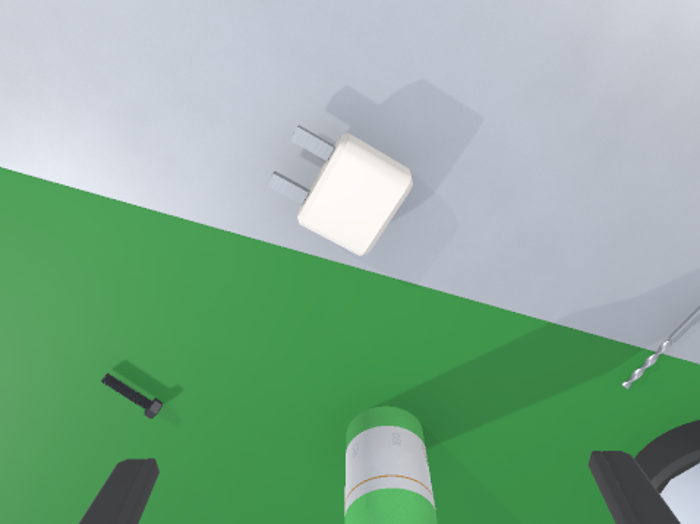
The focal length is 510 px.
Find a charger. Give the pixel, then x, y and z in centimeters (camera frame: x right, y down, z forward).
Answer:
(347, 191), at (-0.1, -2.9, 20.7)

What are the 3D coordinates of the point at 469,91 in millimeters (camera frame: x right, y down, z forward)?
(49, -70, 209)

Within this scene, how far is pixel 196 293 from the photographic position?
0.254m

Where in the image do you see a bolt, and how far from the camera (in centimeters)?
(133,395), 27.6 centimeters

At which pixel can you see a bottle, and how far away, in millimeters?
(390, 511), 228 millimeters

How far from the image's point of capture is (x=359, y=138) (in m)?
0.218

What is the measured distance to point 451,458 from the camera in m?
0.305

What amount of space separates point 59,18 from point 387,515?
9.65 inches

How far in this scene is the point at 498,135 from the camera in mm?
217

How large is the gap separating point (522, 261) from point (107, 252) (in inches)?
7.78

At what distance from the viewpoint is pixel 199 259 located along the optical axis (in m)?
0.246

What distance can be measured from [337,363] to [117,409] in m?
0.128

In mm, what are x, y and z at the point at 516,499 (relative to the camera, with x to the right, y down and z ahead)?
(106, 151, 321)

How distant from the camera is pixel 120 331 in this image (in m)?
0.265

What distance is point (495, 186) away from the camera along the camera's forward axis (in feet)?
0.746

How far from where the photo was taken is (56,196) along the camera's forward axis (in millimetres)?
232
